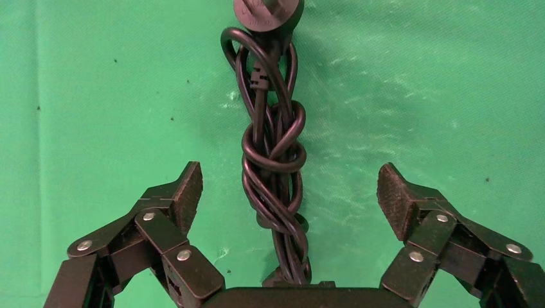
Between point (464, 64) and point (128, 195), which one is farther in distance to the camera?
point (128, 195)

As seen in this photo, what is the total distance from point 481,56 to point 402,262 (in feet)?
0.478

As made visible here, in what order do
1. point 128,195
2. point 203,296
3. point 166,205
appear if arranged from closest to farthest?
point 203,296 < point 166,205 < point 128,195

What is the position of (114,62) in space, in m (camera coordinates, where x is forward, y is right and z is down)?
(0.186, -0.106, -0.064)

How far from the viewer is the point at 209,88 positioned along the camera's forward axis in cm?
18.4

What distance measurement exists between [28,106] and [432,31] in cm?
27.5

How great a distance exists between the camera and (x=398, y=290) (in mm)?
74

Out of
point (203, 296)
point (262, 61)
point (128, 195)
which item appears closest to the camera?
point (203, 296)

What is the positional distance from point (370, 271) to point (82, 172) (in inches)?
9.03

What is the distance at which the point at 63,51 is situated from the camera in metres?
0.188

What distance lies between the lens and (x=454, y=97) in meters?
0.169

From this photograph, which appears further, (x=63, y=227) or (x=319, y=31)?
(x=63, y=227)

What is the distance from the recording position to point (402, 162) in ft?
0.601

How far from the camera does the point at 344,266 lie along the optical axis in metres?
0.210

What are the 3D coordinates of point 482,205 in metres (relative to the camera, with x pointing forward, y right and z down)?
(0.185, 0.140, 0.032)

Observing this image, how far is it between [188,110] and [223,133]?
2.8 centimetres

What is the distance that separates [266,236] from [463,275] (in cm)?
13.1

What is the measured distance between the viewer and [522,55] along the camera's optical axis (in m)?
0.160

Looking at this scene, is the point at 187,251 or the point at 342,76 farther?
the point at 342,76

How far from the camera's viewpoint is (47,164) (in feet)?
0.694

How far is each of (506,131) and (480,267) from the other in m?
0.117

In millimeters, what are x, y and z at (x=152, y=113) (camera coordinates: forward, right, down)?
(192, -83, -30)

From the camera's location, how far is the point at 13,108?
202 mm
